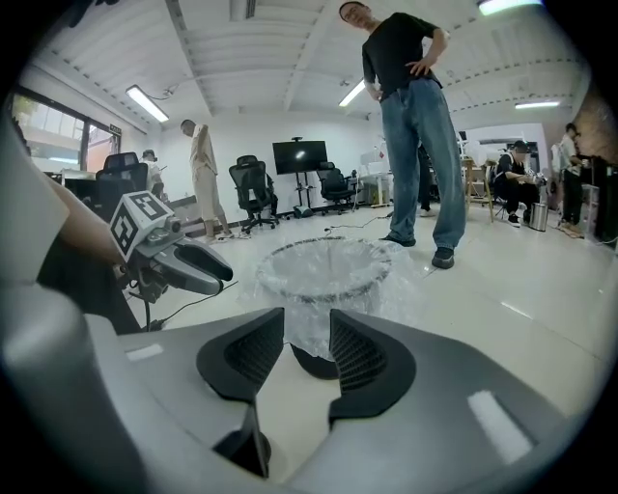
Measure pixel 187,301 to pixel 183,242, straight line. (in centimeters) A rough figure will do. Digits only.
64
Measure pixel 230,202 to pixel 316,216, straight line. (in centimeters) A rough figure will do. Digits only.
196
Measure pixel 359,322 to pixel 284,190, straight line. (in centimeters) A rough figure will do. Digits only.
349
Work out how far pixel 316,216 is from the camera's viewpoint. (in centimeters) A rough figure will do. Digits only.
285
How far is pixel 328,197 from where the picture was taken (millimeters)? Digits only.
2930
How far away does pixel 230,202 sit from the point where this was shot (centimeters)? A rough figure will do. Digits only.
300
